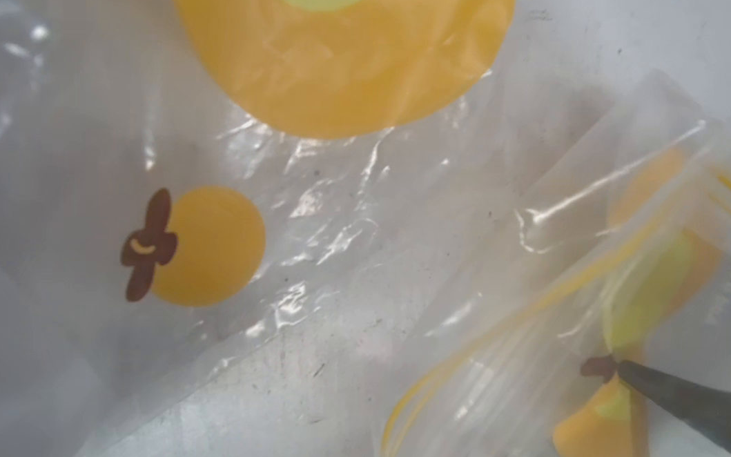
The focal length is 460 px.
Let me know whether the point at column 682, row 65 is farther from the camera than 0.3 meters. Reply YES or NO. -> NO
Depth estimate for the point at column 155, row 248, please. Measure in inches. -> Looks like 4.0 inches.
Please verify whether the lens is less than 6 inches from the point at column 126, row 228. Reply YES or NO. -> YES
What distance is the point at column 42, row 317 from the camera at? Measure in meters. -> 0.096 meters from the camera.
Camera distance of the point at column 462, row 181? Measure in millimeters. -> The camera is 143 millimeters from the point at column 462, row 181.
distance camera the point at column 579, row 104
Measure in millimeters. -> Estimated at 163 millimeters.
